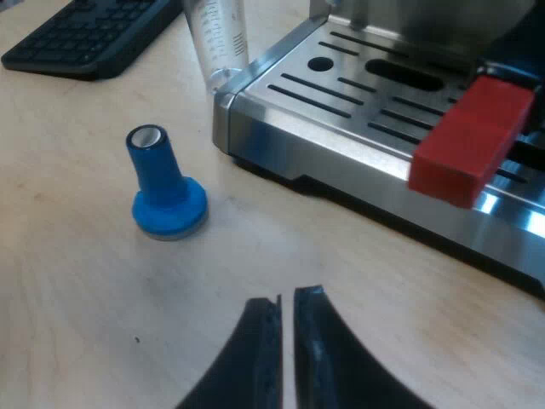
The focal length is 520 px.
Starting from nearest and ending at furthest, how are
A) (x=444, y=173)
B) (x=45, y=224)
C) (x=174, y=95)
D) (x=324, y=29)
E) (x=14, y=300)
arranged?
(x=444, y=173) → (x=14, y=300) → (x=45, y=224) → (x=324, y=29) → (x=174, y=95)

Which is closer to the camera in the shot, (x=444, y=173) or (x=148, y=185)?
(x=444, y=173)

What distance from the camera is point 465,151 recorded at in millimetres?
157

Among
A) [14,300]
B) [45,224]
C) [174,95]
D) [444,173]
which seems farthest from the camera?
[174,95]

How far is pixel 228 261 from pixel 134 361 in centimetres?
8.3

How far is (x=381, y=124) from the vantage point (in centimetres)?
32.6

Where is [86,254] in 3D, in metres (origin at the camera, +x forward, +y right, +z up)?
(0.349, -0.129, -0.027)

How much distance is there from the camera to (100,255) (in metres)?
0.35

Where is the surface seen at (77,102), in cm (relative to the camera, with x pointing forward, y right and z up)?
(46.6, -18.0, 9.9)

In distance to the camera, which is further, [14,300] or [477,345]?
[14,300]

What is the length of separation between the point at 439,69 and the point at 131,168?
0.24m

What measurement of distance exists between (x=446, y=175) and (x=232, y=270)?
198mm

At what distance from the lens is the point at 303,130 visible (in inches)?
13.11

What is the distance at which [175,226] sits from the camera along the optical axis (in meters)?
0.34

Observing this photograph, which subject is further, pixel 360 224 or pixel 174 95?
pixel 174 95

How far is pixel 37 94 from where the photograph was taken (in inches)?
18.91

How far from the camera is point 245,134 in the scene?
0.36m

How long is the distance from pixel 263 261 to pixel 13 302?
0.16 metres

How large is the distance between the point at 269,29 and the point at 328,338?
48.0 centimetres

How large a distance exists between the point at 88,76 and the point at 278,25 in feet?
0.62

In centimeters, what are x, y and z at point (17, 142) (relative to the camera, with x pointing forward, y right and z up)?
(43.5, -21.8, 5.9)

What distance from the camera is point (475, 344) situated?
11.21 inches

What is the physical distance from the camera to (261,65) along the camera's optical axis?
383 millimetres
